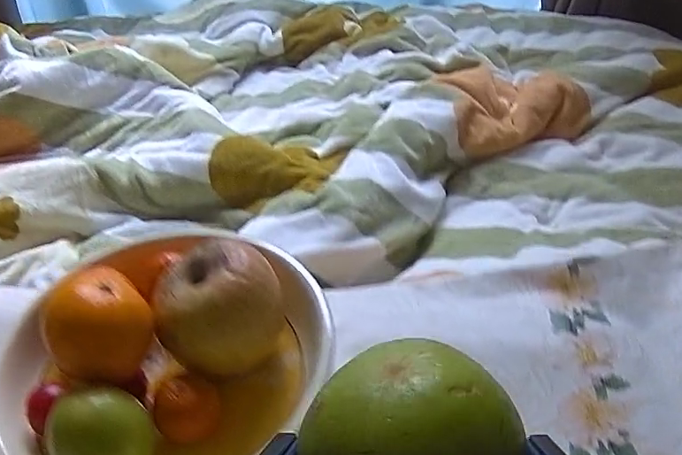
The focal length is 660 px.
Compared to the round green fruit at x=410, y=451, does the brownish apple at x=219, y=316 lie to the left or the right in this wrist-camera image?
Left.
Is the brownish apple too wide to fit between the fingers when they open to 1 in? (Y/N)
Y.
quick depth q: does the brownish apple need to go farther from the cam or closer to the cam to get to the round green fruit at x=410, y=451?
Closer.
The round green fruit at x=410, y=451 won't move. To reach it, does the brownish apple go up or down in the image?
Down.
